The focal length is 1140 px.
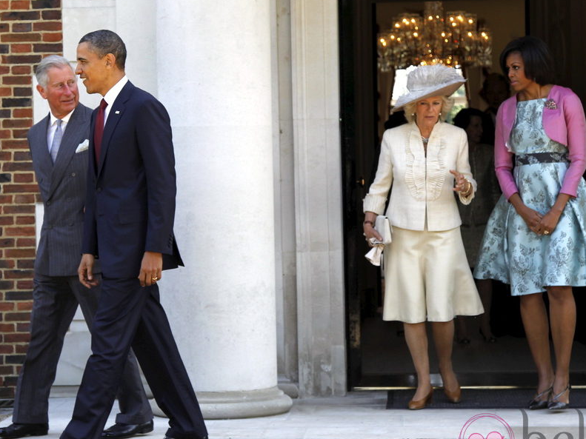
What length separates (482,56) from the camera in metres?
11.9

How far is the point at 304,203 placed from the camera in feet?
21.9

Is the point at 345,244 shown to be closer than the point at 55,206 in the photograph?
No

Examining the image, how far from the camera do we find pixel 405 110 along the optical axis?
6.27 metres

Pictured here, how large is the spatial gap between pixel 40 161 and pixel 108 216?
2.64 ft

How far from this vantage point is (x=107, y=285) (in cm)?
478

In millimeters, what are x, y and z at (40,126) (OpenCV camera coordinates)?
(-1236, -457, 5571)

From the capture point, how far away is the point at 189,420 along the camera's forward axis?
4.95 metres

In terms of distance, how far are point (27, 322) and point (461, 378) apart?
2662 mm

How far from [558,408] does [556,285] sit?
64cm

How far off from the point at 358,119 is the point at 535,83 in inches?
167

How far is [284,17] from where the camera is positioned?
6.73 metres

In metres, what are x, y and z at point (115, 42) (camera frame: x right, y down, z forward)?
(-0.77, -0.77, 4.96)

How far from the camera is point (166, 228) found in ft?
15.6

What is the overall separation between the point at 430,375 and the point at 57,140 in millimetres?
2894

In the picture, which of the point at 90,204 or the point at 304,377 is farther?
the point at 304,377

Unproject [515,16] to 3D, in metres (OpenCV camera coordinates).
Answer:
(2.47, -2.24, 12.56)

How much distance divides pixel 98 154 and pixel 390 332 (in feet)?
13.8

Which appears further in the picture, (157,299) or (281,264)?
(281,264)

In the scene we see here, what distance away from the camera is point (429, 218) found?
6.12 m

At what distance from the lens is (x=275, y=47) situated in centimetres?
669
